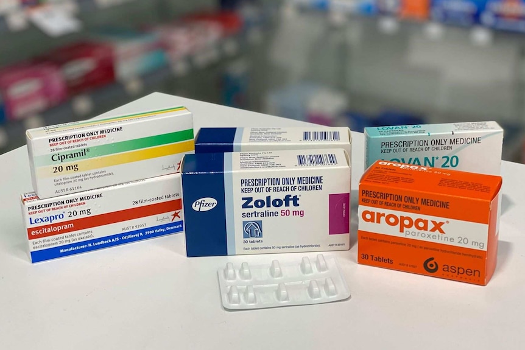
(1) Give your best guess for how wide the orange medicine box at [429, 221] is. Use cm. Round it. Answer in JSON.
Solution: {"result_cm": 10}
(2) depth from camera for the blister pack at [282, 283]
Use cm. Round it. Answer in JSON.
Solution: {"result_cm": 74}
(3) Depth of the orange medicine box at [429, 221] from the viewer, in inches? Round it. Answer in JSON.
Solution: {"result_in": 29}
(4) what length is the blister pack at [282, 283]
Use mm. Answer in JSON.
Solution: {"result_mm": 86}
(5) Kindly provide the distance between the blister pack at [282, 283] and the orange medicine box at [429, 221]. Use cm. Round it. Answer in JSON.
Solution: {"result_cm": 11}
